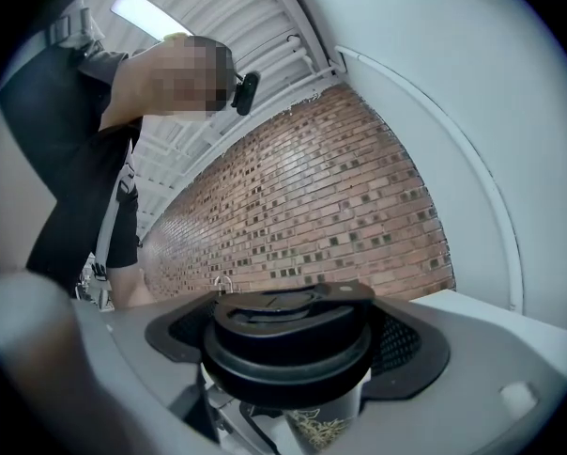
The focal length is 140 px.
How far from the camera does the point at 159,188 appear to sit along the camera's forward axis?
2.390 meters

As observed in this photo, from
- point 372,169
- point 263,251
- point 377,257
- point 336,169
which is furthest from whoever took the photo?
point 263,251

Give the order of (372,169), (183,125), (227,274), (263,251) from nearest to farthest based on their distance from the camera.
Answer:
(372,169), (263,251), (227,274), (183,125)

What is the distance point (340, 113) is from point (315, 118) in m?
0.198

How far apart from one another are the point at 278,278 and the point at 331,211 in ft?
1.734

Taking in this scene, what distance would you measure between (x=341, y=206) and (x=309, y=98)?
1.140 m

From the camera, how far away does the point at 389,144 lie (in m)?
0.654

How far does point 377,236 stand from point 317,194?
419 millimetres

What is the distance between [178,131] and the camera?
150.1 centimetres

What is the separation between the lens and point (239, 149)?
54.83 inches

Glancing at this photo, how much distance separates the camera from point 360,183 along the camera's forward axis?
2.350ft

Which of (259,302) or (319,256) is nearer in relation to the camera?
(259,302)

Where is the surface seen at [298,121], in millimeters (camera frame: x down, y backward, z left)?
(-900, -1043, -125)

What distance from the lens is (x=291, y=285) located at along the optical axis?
82.3 cm

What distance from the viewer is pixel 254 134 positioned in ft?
4.313

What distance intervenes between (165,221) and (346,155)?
310.1 cm

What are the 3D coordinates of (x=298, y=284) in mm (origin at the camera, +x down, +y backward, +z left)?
(335, -803, -84)

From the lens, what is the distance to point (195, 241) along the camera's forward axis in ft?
4.934

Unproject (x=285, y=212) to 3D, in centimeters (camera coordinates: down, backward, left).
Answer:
(-9.6, -93.5, -1.5)

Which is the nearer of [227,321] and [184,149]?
[227,321]

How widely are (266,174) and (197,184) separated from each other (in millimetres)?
1261

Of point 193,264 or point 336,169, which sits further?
point 193,264

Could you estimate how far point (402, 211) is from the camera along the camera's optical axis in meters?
0.584
